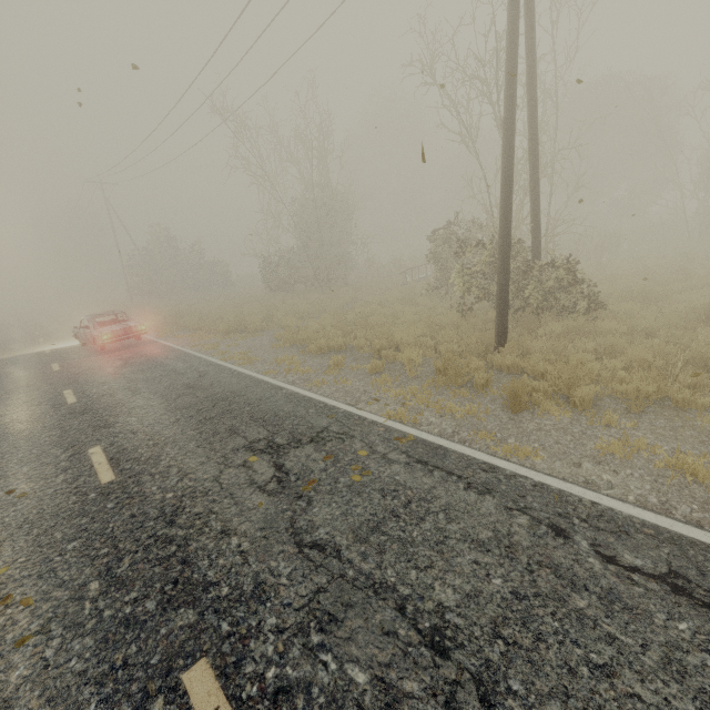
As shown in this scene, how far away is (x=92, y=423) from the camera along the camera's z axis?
7281 millimetres

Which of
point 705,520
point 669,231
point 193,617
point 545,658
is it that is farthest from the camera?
point 669,231

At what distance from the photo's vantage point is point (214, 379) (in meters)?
9.08

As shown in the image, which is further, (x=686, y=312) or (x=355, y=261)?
(x=355, y=261)

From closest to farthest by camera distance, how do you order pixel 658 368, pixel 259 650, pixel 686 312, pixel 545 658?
pixel 545 658 → pixel 259 650 → pixel 658 368 → pixel 686 312

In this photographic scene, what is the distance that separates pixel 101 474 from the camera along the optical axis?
210 inches

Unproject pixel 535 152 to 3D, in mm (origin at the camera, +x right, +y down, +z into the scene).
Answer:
(4598, -5164, 9055)

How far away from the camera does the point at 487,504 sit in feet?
12.4

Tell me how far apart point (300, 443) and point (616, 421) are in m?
4.69

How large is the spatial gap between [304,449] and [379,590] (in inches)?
101

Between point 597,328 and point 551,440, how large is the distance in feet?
16.1

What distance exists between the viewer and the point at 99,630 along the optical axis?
2965mm

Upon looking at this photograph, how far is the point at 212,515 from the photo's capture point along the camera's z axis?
412 cm

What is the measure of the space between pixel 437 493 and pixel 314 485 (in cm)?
150

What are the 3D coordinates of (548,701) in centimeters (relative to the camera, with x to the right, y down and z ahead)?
(117, 209, 214)

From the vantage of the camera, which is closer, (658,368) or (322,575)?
(322,575)

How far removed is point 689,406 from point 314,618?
238 inches

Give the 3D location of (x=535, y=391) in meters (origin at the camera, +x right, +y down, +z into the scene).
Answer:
(3.23, 0.65, 6.36)

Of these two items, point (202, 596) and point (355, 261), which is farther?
point (355, 261)

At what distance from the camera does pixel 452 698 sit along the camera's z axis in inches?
87.3

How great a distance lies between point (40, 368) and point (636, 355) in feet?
58.3

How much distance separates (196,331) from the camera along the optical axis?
16953mm

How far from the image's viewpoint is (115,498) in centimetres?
469
